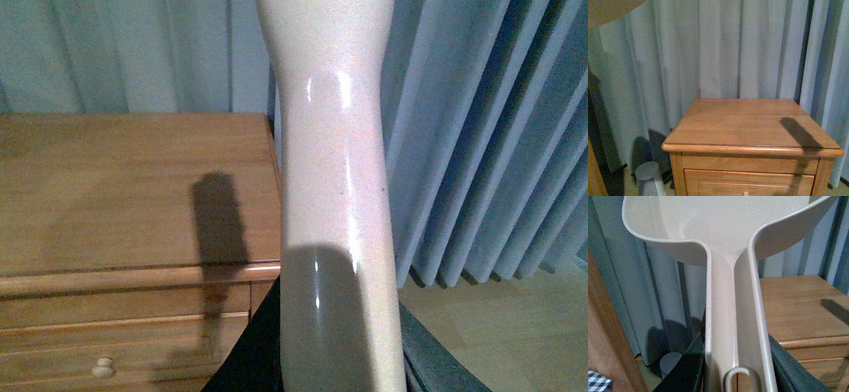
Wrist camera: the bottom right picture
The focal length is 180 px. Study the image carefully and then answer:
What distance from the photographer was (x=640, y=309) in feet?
2.763

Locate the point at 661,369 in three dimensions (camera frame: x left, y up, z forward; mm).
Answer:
(267, -355, 819)

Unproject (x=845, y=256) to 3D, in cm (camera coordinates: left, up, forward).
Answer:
(-53.9, 16.1, 74.7)

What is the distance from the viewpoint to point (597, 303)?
0.342 meters

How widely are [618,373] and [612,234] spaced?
51.6 cm

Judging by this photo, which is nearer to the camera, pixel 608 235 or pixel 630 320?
pixel 608 235

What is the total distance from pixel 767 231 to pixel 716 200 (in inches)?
5.20

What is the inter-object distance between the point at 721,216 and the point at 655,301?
2.470ft

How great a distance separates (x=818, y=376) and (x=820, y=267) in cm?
48.9

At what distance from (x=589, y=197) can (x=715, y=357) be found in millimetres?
779

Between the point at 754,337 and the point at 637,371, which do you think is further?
the point at 637,371

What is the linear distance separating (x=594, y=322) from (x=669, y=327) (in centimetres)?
54.2

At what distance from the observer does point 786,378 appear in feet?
0.210

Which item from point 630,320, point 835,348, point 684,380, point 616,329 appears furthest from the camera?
point 630,320

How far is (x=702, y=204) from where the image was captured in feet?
0.685

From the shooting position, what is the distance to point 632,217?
0.172 m

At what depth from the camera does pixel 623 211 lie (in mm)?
167

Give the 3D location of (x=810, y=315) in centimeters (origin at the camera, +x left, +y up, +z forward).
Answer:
(-29.7, -7.1, 56.9)

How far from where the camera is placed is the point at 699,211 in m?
0.208

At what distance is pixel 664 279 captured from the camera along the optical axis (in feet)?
2.500

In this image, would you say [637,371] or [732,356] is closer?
[732,356]

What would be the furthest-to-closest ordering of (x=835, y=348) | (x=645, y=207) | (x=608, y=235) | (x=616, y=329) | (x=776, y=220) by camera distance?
(x=608, y=235), (x=835, y=348), (x=616, y=329), (x=645, y=207), (x=776, y=220)

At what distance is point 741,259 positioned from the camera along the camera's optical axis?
0.343ft
